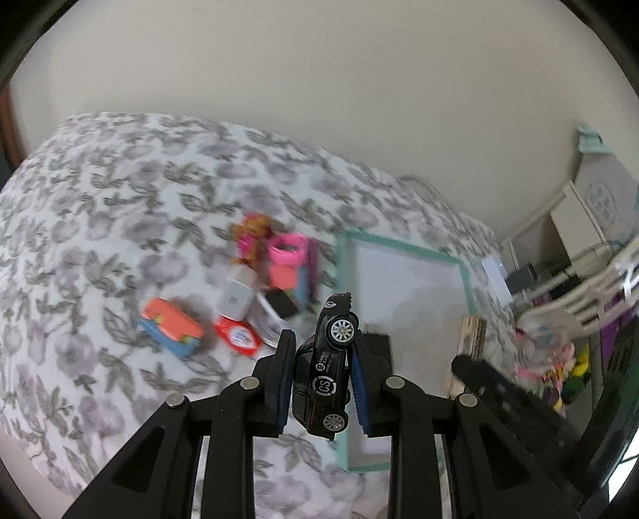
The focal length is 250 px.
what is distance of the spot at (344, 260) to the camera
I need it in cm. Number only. 32.9
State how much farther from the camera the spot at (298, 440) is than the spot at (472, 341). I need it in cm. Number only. 5.7
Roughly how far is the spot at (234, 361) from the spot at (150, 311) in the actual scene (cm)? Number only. 10.3
